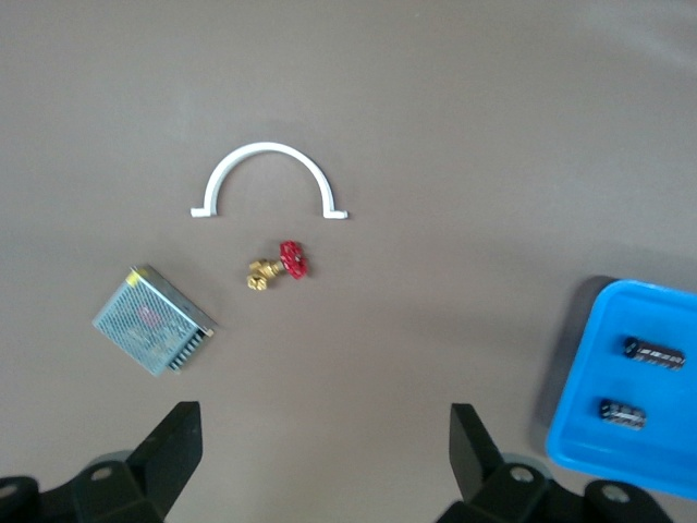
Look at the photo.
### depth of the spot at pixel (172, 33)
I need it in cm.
About 52.6 centimeters

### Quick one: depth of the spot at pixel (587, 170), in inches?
About 20.6 inches

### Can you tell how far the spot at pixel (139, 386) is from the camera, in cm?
About 61.3 centimeters

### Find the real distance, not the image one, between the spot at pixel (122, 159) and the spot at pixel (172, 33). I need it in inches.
About 6.8 inches

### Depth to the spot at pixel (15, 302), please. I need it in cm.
About 60.2 centimeters

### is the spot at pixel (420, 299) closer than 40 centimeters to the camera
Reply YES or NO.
NO

